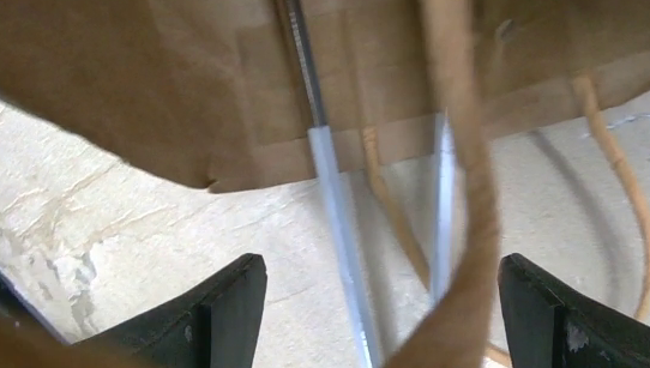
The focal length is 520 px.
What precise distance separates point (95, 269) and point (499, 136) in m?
0.175

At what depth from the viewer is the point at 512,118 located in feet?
0.553

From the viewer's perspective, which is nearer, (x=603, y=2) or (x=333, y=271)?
(x=603, y=2)

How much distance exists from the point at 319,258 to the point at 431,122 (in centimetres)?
6.7

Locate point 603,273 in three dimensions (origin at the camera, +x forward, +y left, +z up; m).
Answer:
(0.169, -0.097, -0.031)

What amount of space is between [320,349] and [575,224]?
0.108 metres

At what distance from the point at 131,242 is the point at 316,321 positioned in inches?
3.31

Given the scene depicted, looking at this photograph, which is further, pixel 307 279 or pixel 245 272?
pixel 307 279

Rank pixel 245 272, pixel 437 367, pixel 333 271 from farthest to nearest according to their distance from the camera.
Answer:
pixel 333 271
pixel 437 367
pixel 245 272

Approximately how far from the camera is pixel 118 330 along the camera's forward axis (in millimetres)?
95

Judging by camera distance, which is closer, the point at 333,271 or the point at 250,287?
the point at 250,287

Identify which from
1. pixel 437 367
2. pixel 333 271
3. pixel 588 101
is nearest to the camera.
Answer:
pixel 588 101

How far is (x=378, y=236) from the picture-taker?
19.2 cm

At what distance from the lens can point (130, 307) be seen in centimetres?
22.9

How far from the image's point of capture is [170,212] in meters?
0.216

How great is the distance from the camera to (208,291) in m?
0.114

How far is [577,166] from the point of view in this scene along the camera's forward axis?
16.8 cm

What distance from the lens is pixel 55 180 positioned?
0.230 m

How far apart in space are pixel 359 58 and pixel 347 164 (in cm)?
3.8

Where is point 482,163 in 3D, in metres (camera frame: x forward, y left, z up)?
(0.176, -0.055, 0.007)

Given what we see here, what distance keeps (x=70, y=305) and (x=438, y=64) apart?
0.615 feet

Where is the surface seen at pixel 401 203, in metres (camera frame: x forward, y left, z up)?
(0.188, -0.028, -0.007)

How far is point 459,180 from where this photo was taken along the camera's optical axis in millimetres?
180
